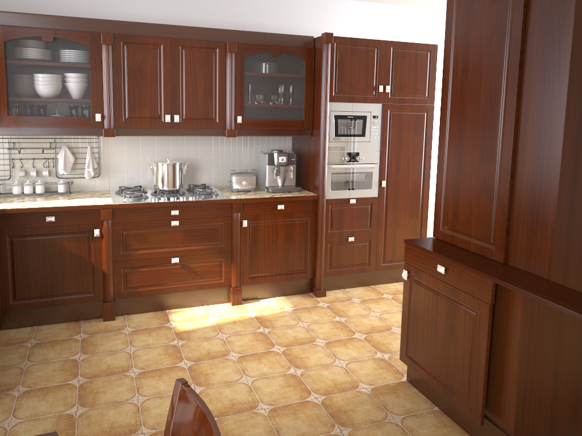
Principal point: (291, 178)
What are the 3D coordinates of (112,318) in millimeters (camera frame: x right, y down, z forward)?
(-1220, 962, 3440)

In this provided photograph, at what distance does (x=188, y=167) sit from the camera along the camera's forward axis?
4.12 metres

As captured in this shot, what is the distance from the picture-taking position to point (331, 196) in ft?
13.1

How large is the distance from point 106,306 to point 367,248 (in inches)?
80.9

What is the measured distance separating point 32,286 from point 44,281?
8cm

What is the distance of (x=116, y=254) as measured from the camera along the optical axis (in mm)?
3440

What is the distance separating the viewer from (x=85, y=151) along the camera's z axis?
3821 mm

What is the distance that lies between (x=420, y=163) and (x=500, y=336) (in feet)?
7.50

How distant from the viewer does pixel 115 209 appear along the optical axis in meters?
3.40

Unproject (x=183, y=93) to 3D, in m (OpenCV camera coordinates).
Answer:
(-0.76, -0.60, 3.59)

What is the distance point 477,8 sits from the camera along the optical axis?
7.64 ft

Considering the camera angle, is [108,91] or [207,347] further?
[108,91]

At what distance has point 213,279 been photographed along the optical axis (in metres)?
3.72

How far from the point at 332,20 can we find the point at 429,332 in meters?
2.92

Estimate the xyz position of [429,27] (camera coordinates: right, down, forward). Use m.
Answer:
(1.32, -1.43, 4.78)

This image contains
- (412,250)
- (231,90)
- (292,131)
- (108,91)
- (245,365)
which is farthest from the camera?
(292,131)

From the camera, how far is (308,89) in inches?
154

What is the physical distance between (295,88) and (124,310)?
2049 millimetres

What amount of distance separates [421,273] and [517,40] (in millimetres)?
1169

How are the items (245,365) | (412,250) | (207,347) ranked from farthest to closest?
(207,347) → (245,365) → (412,250)

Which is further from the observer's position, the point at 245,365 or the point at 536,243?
the point at 245,365

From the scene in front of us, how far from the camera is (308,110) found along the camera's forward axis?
3.94 meters

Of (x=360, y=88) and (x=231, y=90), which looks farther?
(x=360, y=88)
